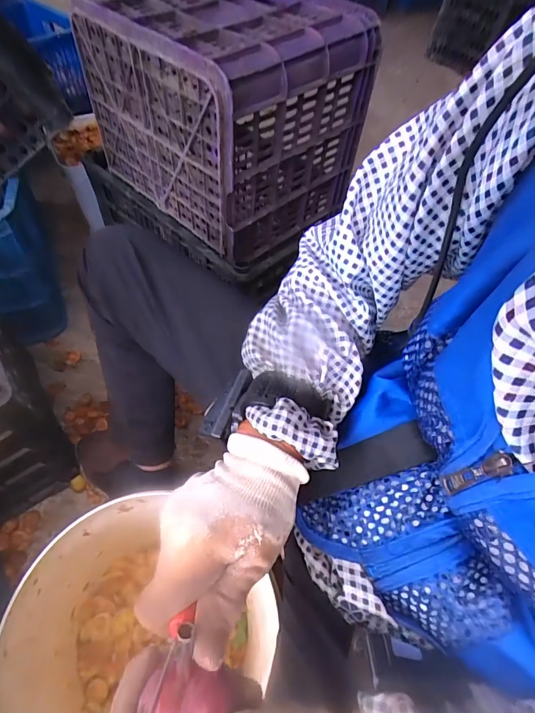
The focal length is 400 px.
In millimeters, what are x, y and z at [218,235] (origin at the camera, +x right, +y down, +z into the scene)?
(-79, -191, 617)

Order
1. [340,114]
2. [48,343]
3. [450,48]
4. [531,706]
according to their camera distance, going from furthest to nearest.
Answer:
1. [450,48]
2. [48,343]
3. [340,114]
4. [531,706]

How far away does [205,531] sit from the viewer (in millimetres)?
239

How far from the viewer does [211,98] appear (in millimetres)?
456

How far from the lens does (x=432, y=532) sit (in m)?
0.27

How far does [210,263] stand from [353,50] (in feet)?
1.24

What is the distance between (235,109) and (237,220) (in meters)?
0.16

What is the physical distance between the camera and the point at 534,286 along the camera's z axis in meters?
0.13

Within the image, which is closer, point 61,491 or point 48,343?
point 61,491

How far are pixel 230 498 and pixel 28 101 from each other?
0.70m

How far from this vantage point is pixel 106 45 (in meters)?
0.53

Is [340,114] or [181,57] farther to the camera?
[340,114]

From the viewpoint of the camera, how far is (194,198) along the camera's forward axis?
2.007ft

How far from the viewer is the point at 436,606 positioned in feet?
0.86

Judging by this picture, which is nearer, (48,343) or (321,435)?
(321,435)

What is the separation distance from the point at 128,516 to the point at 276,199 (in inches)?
20.47

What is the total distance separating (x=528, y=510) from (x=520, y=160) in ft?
0.52

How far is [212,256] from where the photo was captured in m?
0.65

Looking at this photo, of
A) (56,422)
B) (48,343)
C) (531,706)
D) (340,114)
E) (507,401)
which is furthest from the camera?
(48,343)

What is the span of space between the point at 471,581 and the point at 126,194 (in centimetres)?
78.0

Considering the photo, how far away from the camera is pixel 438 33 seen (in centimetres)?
198.5

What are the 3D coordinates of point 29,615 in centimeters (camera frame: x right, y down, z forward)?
(-24.1, 26.0, 40.3)

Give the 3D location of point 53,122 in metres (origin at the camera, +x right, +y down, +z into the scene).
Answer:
(-0.367, -0.400, 0.654)
